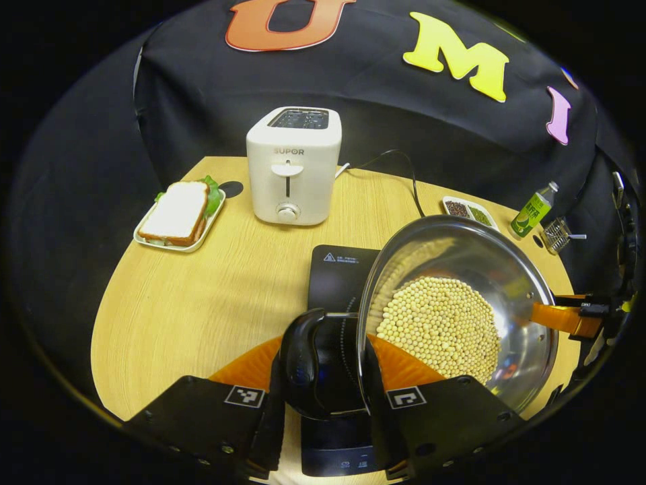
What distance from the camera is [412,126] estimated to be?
0.445m

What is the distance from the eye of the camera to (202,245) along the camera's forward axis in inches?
10.73

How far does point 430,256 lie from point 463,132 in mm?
515

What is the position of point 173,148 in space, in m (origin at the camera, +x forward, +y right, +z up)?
(0.454, -0.433, 0.307)

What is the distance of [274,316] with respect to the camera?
223 millimetres

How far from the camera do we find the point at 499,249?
188mm

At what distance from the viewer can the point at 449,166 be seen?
530 mm

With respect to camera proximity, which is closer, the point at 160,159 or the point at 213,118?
the point at 213,118

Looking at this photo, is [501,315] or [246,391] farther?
[501,315]

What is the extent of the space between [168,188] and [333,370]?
359 mm

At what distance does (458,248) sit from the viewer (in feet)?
0.667

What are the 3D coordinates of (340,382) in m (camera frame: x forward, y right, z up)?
(0.137, 0.013, -0.126)

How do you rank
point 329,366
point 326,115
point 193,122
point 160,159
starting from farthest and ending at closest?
point 160,159
point 193,122
point 326,115
point 329,366

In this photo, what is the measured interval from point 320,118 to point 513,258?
34.6 cm

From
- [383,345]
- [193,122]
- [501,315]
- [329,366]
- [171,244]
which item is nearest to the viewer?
[383,345]

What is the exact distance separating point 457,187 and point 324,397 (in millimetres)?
722

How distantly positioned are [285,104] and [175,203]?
1.164 ft

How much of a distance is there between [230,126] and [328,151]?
0.390 meters

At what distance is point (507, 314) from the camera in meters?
0.180

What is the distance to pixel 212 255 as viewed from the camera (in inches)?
10.41

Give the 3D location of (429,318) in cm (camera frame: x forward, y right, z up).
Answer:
(18.3, 10.5, -8.6)

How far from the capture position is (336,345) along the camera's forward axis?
0.157m

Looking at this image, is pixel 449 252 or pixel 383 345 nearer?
pixel 383 345
